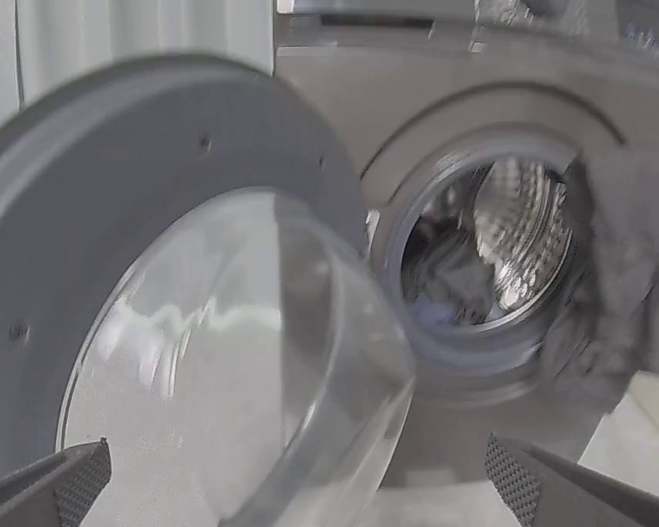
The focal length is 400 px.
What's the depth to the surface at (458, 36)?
38.8 centimetres.

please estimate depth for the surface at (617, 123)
43.5 centimetres.

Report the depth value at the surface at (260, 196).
25.6 centimetres.

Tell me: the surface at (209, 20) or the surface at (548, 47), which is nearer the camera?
The surface at (548, 47).

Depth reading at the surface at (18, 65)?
79.4 centimetres.

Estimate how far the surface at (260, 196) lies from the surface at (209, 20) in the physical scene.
82.6 centimetres.

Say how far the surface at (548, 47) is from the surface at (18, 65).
117.4 centimetres.

